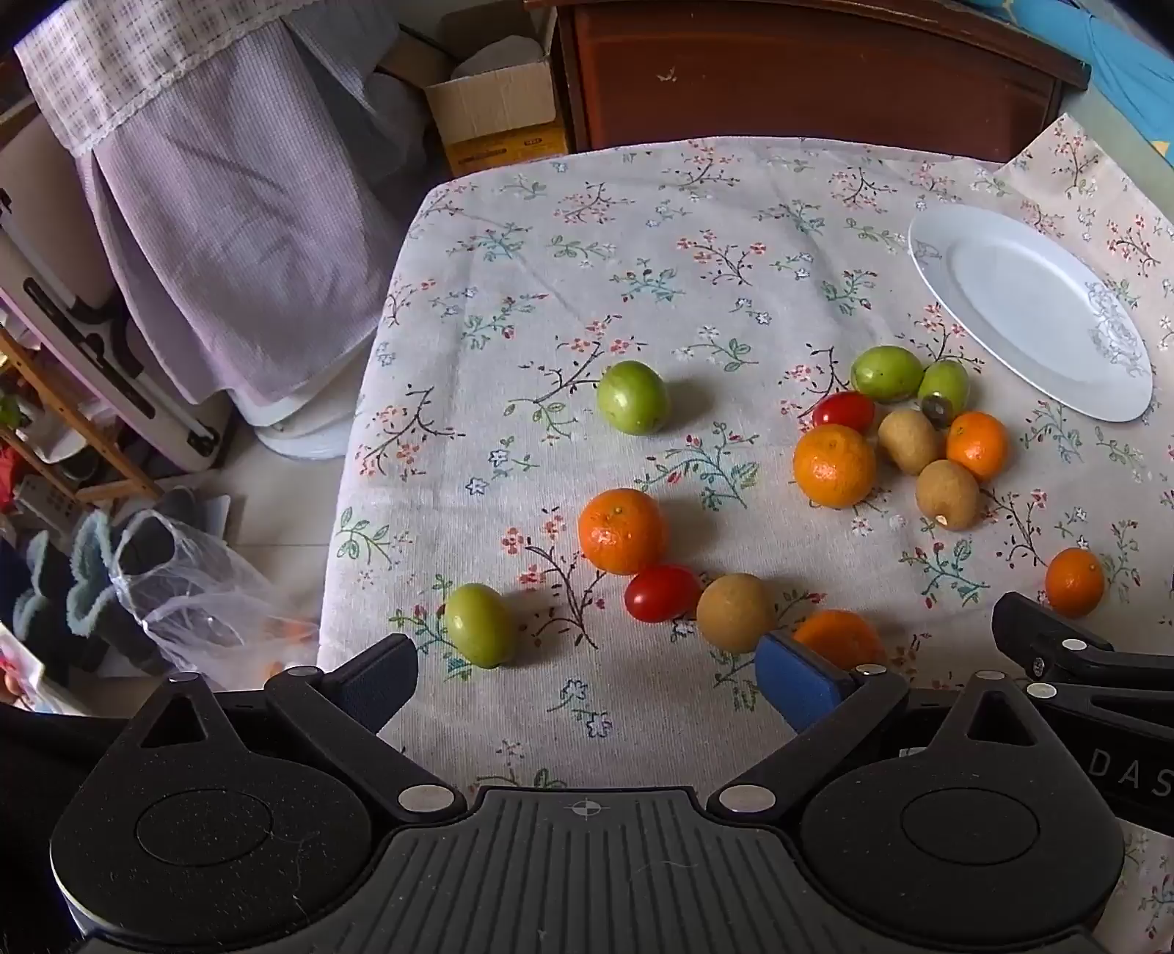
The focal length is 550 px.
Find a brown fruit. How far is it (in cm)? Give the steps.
Position in the image: (733, 613)
Edge pixels: (708, 641), (764, 583)
Apparent size = √((764 - 708)² + (641 - 583)²) = 81 px
Real size ≈ 2.7 cm
Depth = focal length · real size / apparent size = 550 · 2.7 / 81 = 18.3 cm
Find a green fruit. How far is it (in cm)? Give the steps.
Position in the image: (481, 624)
Edge pixels: (466, 584), (494, 667)
Apparent size = √((494 - 466)² + (667 - 584)²) = 88 px
Real size ≈ 3.1 cm
Depth = focal length · real size / apparent size = 550 · 3.1 / 88 = 19.4 cm
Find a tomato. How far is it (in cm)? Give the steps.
Position in the image: (660, 593)
Edge pixels: (623, 603), (698, 582)
Apparent size = √((698 - 623)² + (603 - 582)²) = 78 px
Real size ≈ 2.7 cm
Depth = focal length · real size / apparent size = 550 · 2.7 / 78 = 19.0 cm
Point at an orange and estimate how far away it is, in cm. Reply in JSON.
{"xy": [623, 530], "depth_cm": 18.9}
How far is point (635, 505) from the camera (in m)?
0.194
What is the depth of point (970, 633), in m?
0.174
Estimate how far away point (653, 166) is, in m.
0.354
